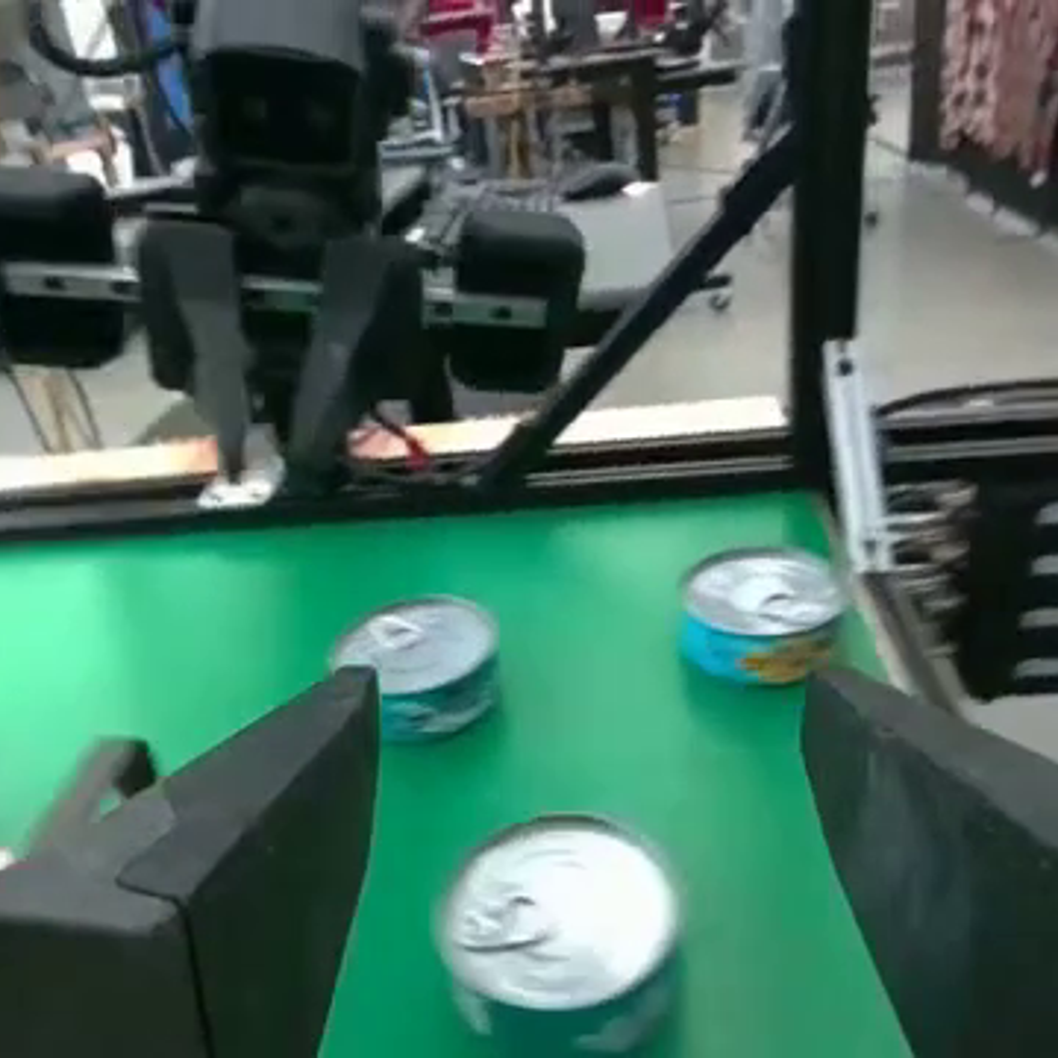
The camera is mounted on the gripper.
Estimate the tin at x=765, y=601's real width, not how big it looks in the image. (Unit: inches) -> 2.9
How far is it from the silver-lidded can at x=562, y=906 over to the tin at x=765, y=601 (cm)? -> 21.0
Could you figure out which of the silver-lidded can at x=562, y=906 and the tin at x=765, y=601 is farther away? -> tin
